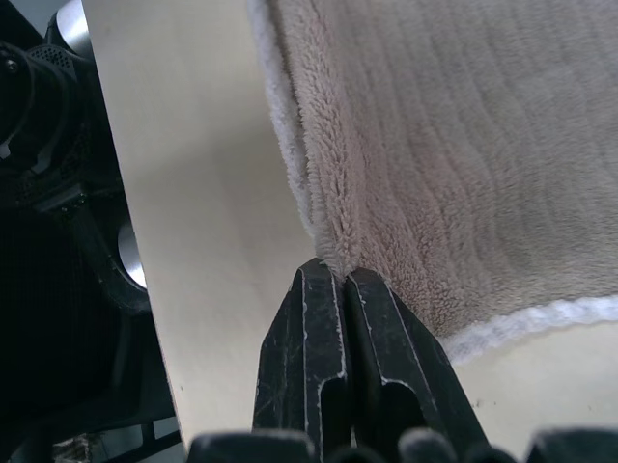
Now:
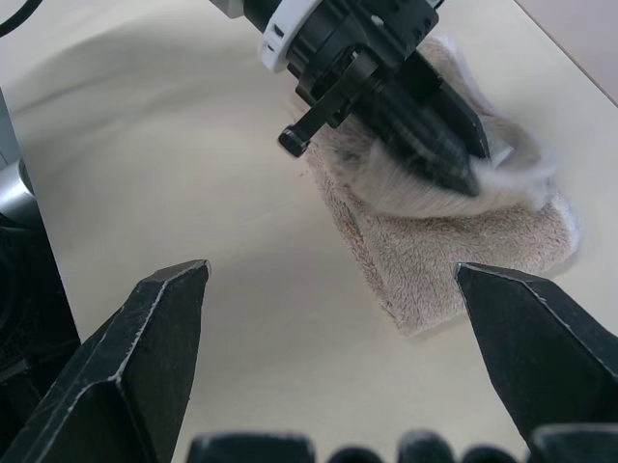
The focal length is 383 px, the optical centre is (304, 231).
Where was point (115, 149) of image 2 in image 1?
out of view
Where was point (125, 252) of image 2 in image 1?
[164, 30]
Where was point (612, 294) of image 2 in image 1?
out of view
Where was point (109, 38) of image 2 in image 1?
out of view
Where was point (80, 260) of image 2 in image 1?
[118, 41]
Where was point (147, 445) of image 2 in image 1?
on the gripper
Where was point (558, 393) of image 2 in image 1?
on the gripper
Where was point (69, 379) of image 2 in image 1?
on the gripper
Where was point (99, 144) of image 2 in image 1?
out of view
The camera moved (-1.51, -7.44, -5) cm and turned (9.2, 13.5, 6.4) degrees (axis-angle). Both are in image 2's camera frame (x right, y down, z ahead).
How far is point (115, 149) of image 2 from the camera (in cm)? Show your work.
Match in image 1: out of view, so can't triangulate
Estimated depth ~ 25.8 cm
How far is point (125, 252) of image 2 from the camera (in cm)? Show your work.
Match in image 1: (164, 30)
Lens distortion: small
Corrected for the turn = (164, 30) rotated by (-9.2, -13.5, -6.4) degrees = (44, 106)
Disparity in y = 106 - 252 = -146 px
Pixels from centre = 106 - 231 = -125 px
Depth = (focal length * move down - pixels from centre * move ahead) / disparity = (383 * (-7.44) - (-125) * (-5)) / (-146) = (-2849.52 - 625) / (-146) = -3474.52 / (-146) = 23.8 cm
